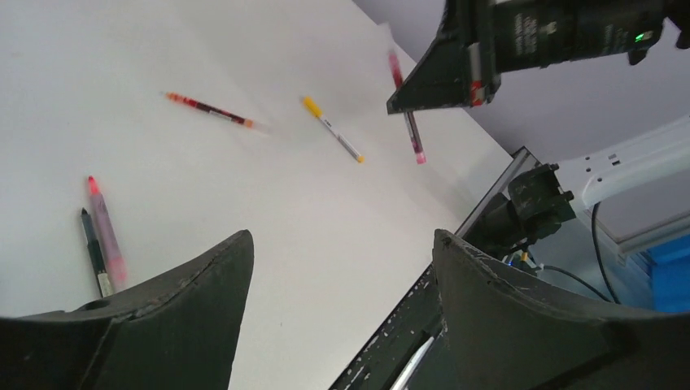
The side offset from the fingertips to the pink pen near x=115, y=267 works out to 22.1 cm to the left.
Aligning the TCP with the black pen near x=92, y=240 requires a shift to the left.
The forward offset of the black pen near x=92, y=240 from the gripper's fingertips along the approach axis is 10.0 cm.
